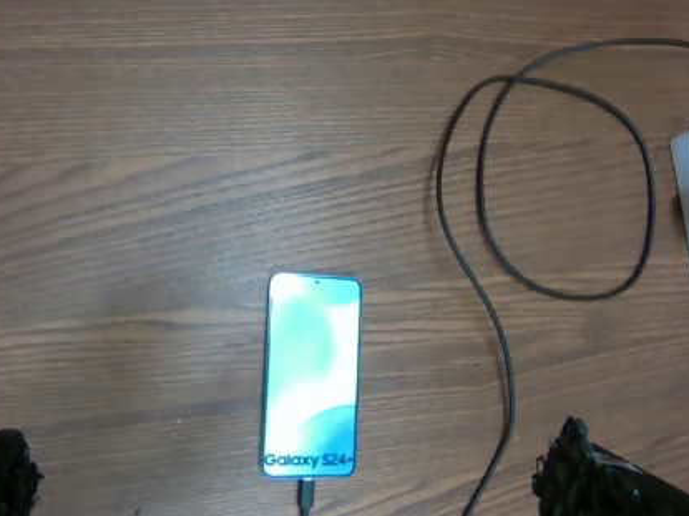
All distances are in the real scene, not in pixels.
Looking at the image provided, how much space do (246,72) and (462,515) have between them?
1.352 feet

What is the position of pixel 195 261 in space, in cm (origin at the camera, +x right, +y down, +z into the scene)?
(-11.8, 0.3, 41.5)

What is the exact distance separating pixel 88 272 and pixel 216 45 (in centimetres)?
21.1

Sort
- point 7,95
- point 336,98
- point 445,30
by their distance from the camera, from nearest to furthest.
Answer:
point 7,95 < point 336,98 < point 445,30

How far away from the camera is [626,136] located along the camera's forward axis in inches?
21.52

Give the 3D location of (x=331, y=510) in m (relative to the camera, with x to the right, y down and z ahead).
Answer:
(-0.011, 0.201, 0.425)

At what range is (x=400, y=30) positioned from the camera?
489mm

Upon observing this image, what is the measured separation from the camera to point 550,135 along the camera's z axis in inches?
20.54

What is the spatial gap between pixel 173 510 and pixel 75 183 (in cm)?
25.8

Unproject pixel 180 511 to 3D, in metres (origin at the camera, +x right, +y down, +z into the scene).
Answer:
(-0.124, 0.192, 0.392)

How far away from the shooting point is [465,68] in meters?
0.50

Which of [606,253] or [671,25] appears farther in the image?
[671,25]

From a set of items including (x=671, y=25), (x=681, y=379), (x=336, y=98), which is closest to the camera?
(x=336, y=98)

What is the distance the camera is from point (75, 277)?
388 mm

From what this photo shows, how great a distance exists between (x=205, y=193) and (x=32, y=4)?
0.645 feet

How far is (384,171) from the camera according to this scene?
1.539ft

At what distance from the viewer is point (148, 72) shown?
42.0 centimetres

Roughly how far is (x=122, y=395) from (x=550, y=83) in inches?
18.37

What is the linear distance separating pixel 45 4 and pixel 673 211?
592 mm

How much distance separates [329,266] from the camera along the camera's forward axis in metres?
0.45

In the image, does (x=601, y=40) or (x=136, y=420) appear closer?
(x=136, y=420)

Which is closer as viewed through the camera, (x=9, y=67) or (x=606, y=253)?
(x=9, y=67)

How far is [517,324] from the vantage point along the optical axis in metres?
0.49
